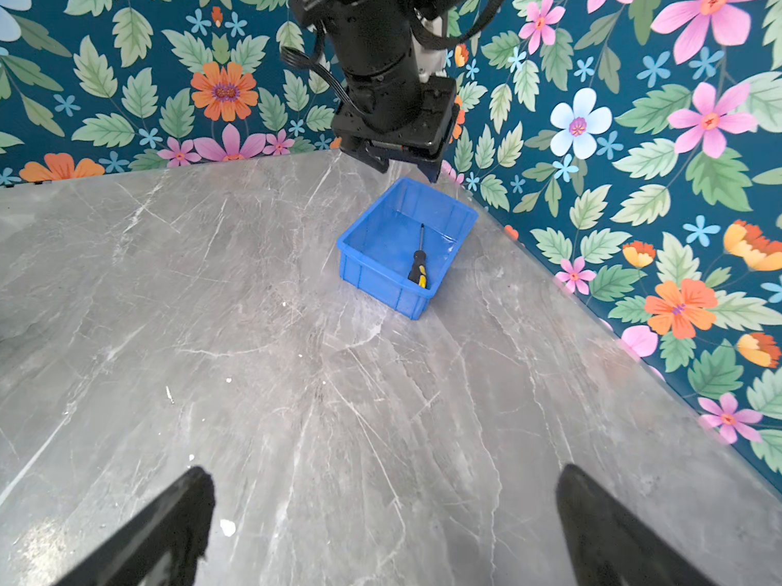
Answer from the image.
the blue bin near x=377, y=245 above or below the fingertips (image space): above
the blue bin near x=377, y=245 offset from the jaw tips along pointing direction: 428 millimetres
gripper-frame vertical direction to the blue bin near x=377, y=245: down
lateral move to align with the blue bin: right: 9 millimetres
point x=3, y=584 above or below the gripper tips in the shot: below
